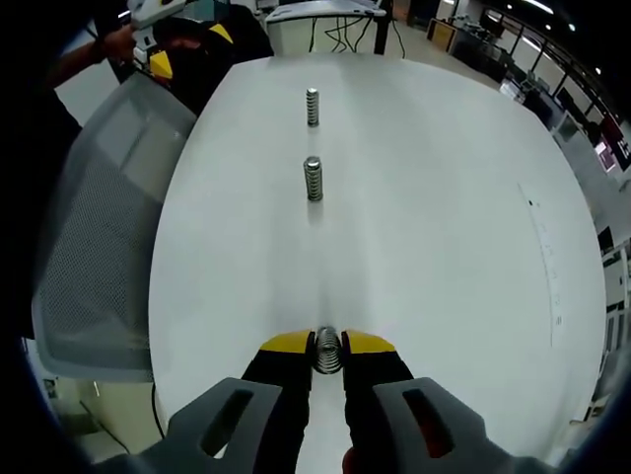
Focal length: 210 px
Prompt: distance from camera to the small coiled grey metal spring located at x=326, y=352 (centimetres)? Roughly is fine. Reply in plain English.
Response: The distance between the camera and the small coiled grey metal spring located at x=326, y=352 comes out to 10 centimeters.

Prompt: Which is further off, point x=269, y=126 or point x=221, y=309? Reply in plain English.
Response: Comparing point x=269, y=126 with point x=221, y=309, the object at greater depth is point x=269, y=126.

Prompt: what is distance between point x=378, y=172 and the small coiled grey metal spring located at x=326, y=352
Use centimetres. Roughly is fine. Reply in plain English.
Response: A straight line from point x=378, y=172 to the small coiled grey metal spring located at x=326, y=352 would be 20 centimeters long.

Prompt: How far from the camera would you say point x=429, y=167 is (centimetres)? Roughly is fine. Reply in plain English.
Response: Point x=429, y=167 appears at a camera distance of 24 centimeters.

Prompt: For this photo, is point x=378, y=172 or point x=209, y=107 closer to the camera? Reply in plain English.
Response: In this photo, of point x=378, y=172 and point x=209, y=107, the one closer to the camera is point x=378, y=172.

